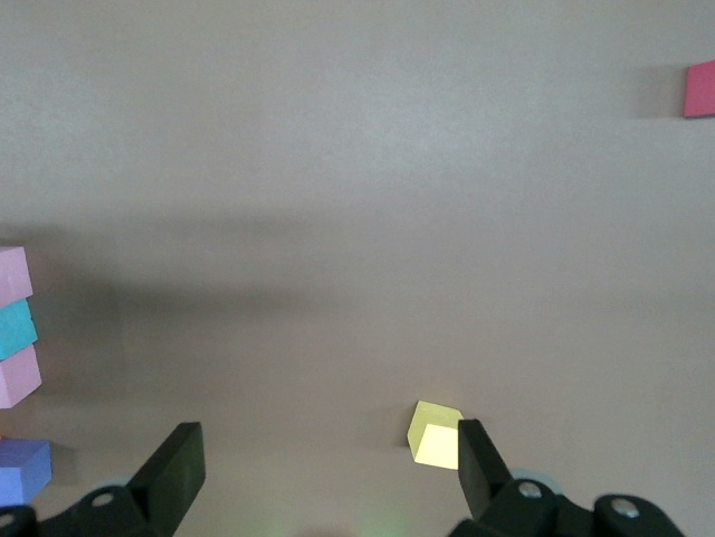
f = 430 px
Prompt: distance from point (438, 50) to the yellow block at (435, 433)?
[a] 12.2 cm
[b] 24.1 cm
[c] 47.5 cm
[d] 93.8 cm
Response: c

Prompt: depth of the yellow block at (435, 433)
[a] 56.3 cm
[b] 18.0 cm
[c] 99.5 cm
[d] 31.8 cm
Response: a

Prompt: Distance of point (438, 50) from the lens?
[a] 107.1 cm
[b] 50.7 cm
Response: b

Prompt: Checking: how far is point (163, 369) from my camera right now?
[a] 206.4 cm
[b] 109.4 cm
[c] 58.0 cm
[d] 389.2 cm
Response: c

